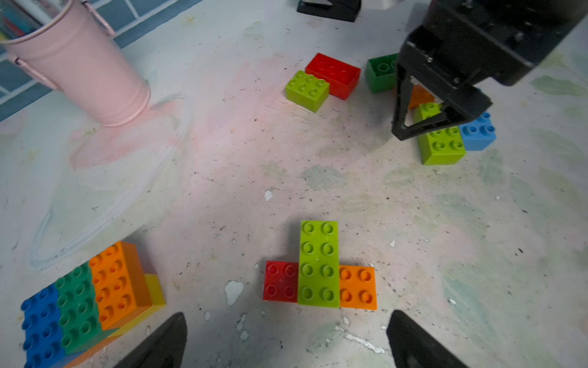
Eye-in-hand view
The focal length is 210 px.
Please, the length of the orange brick @ (123, 298)? Answer: Roughly 6.4 centimetres at its longest.
Tell me how far into the scene the orange brick @ (123, 298) sits, measured from the camera. Answer: Around 17.3 centimetres.
